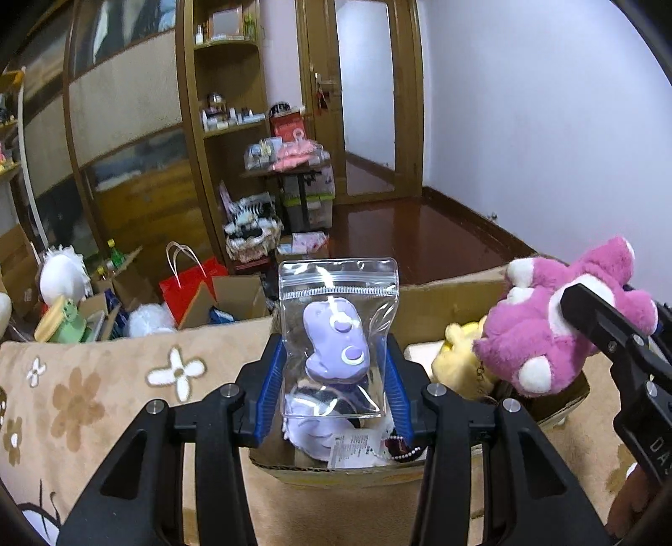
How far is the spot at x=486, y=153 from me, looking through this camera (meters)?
1.251 meters
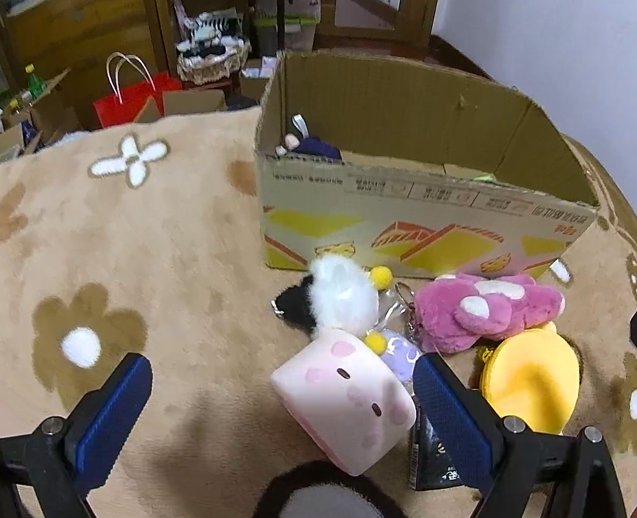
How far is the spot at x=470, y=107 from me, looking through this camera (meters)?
0.258 meters
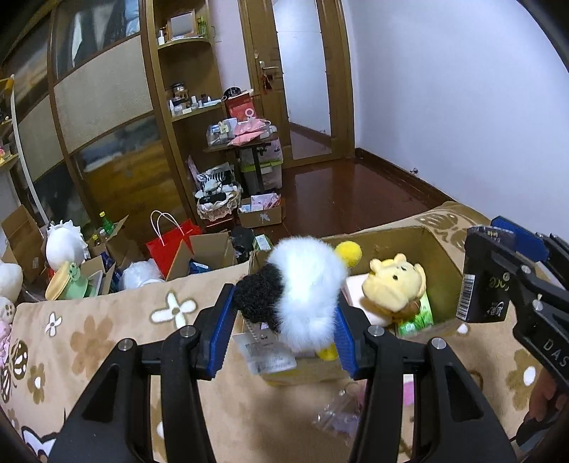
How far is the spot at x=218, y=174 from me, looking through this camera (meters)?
1.234 meters
